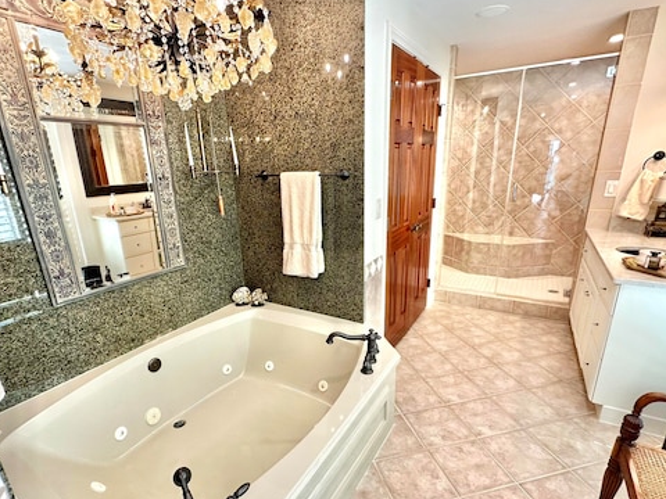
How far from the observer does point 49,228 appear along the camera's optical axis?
1.50 m

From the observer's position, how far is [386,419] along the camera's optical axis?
1856mm

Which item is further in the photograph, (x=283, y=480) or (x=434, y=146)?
(x=434, y=146)

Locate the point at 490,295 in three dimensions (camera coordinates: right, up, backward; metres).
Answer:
(1.59, -0.50, -3.62)

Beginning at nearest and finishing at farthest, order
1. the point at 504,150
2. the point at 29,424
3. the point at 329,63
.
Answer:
the point at 29,424 < the point at 329,63 < the point at 504,150

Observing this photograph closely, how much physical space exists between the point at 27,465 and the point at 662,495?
214cm

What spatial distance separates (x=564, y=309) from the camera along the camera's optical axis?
131 inches

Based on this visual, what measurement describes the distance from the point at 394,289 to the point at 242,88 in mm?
1741

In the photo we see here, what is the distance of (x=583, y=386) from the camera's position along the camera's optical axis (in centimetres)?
237

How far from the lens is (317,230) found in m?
2.16

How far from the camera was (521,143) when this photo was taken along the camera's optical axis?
4.09 m

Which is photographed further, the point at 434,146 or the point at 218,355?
the point at 434,146

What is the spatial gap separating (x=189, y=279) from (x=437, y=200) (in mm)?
2404

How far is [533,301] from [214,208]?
10.0 ft

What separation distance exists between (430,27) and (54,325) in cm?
304

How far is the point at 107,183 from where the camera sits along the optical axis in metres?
1.73

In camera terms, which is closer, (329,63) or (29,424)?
(29,424)

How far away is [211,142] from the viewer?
89.9 inches

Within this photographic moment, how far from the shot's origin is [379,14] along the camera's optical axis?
2.01m

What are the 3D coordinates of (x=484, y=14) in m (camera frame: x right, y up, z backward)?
(1.01, 1.56, -2.58)

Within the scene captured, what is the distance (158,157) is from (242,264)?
94 cm

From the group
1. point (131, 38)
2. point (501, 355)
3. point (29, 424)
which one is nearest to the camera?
point (131, 38)

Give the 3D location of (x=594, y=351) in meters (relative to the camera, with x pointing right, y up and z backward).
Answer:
(1.55, -0.62, -2.12)
